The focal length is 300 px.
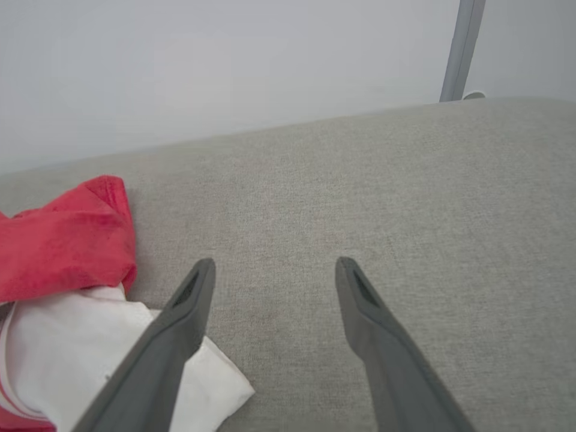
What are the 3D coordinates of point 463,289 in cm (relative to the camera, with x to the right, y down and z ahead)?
(10.9, 4.6, 19.2)

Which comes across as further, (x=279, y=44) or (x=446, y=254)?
(x=279, y=44)

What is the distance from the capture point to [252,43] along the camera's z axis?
1.461ft

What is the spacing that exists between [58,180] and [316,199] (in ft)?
1.097

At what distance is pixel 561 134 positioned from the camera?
29.5cm

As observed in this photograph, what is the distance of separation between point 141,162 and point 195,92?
0.198 m

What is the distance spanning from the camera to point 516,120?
1.054ft

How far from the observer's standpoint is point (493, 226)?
0.731ft

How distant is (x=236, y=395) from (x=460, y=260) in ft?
0.540

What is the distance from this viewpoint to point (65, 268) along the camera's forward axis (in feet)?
0.523

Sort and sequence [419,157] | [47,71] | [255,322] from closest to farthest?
[255,322] → [419,157] → [47,71]

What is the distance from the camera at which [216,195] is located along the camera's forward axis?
28.0 cm

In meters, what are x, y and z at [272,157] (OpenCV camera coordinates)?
(-0.017, -0.062, 0.318)

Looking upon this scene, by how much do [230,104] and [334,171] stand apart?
30.5 centimetres

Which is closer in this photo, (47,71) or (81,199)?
(81,199)

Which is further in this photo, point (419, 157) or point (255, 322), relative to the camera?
point (419, 157)

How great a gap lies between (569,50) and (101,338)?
32.00 inches

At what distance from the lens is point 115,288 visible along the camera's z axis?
0.178 meters

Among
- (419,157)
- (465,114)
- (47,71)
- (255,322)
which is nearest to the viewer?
(255,322)

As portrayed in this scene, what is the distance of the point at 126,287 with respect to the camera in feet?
0.649

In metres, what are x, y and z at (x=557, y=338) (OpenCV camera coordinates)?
(0.148, 0.067, 0.168)

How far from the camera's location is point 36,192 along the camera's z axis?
0.344 metres

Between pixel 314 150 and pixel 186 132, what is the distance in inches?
12.53
